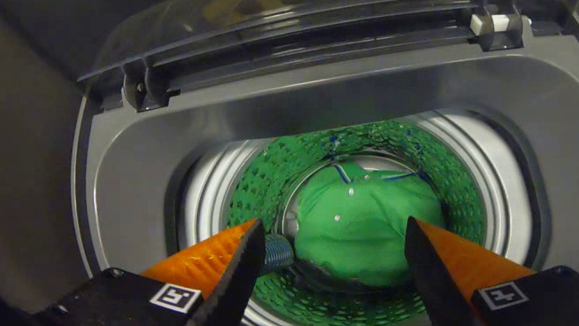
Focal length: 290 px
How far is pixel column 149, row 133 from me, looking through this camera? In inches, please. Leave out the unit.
7.6
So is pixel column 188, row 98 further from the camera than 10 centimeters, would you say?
yes
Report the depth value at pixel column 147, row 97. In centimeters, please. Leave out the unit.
17.7
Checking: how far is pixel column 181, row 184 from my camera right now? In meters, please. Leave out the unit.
0.236
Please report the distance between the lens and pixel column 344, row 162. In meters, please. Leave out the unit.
0.216
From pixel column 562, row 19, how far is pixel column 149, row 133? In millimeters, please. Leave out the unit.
316
